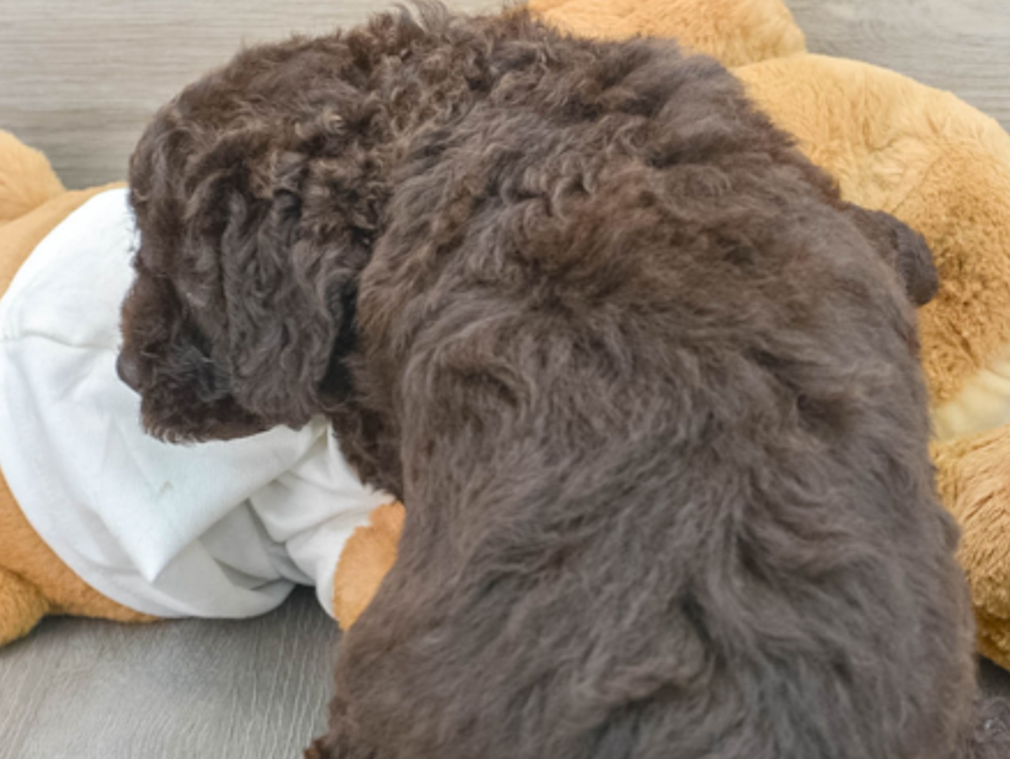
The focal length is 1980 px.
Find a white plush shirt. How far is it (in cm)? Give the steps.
Pixel: (139, 476)
Edge pixels: (5, 291), (328, 610)
Span in pixels = sqrt((328 - 5)**2 + (610 - 291)**2) = 454 px
True span ~ 14.3 cm
Distance from the camera = focal length * true span / span in pixels = 1980 * 14.3 / 454 = 62.4 cm
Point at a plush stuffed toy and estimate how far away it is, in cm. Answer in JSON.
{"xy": [298, 510], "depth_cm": 63.9}
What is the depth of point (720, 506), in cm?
45.3
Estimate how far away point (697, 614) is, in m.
0.45
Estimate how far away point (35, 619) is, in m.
0.67
